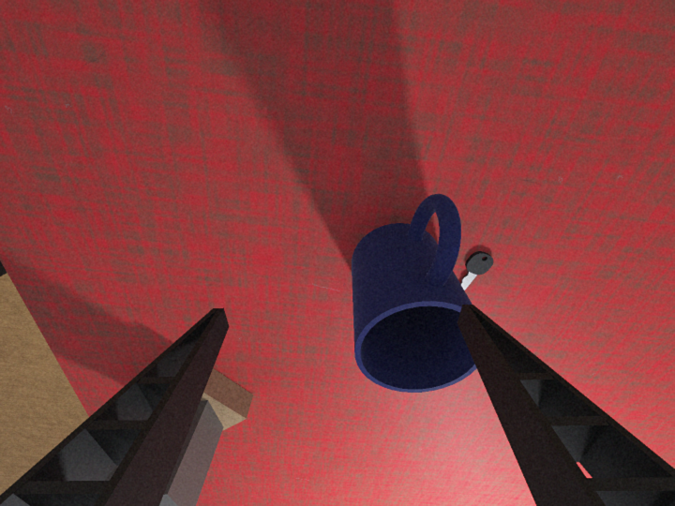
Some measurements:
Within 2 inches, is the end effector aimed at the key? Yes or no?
No.

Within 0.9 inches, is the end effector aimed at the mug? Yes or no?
No.

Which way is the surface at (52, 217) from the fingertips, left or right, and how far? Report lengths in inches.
My estimate is 8.2 inches to the left.

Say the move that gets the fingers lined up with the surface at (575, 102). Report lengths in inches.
Shift it 5.3 inches to the right and 2.1 inches up.

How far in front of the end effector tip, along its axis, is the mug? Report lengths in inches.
2.0 inches from the fingertips.

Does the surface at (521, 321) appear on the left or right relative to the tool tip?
That's right.

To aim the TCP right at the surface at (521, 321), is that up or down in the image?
The answer is down.

